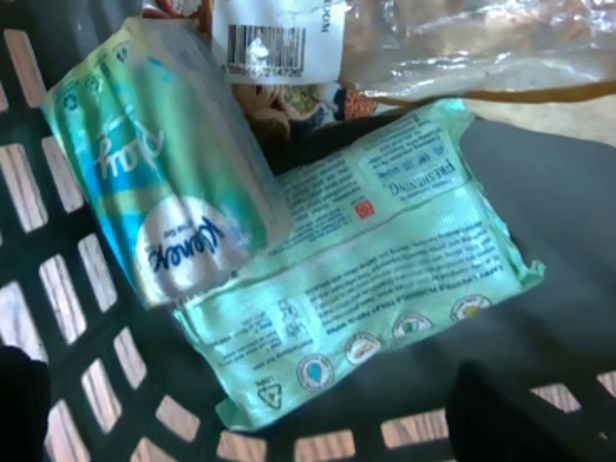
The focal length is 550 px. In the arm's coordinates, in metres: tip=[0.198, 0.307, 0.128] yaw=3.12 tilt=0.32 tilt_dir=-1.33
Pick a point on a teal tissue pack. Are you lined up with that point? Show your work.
Teal tissue pack: pixel (161, 171)
Spot straight below the gripper: (264, 252)
Error right in the image ≈ -0.029 m
Error up in the image ≈ 0.029 m
Image right, in the arm's axes = (cos(yaw), sin(yaw)) = (cos(3.12), sin(3.12)) = (-1.000, 0.022)
Image up, in the arm's axes = (-sin(yaw), cos(yaw)) = (-0.022, -1.000)
Move = error right · image right + error up · image up = -0.029 · (-1.000, 0.022) + 0.029 · (-0.022, -1.000) = (0.028, -0.030) m
Target = tip + move = (0.198, 0.307) + (0.028, -0.030) = (0.226, 0.277) m
Length of the move = √(0.028² + (-0.030)²) = 0.041 m
Lined up (within 0.02 m)? 0.041 ≥ 0.02, so no
